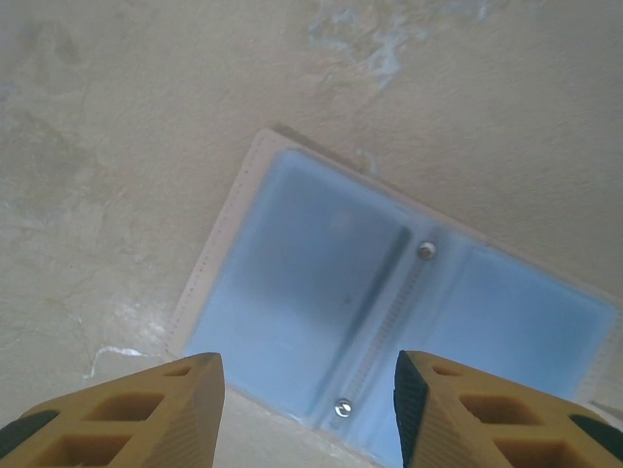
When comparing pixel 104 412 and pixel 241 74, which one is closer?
pixel 104 412

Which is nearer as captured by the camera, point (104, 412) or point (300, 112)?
point (104, 412)

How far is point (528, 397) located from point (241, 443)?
133mm

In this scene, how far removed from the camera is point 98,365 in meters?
0.171

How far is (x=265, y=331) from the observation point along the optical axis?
16.0cm

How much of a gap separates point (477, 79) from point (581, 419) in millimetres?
131

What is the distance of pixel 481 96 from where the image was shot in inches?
6.02

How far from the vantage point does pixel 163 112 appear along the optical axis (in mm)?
166

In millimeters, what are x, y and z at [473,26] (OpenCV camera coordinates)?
(66, -82, 153)

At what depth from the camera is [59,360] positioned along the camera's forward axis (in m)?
0.173

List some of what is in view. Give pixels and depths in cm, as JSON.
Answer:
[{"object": "card holder", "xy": [389, 302], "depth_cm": 15.5}]

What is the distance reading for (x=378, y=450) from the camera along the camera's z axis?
0.158 meters

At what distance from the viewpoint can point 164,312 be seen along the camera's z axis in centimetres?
16.8

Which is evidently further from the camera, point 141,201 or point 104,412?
point 141,201

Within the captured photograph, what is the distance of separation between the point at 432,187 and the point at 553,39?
0.074 metres

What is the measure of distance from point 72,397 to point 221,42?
0.146 metres

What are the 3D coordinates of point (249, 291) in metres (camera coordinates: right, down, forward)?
(-0.025, 0.025, 0.162)

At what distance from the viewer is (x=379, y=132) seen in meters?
0.157
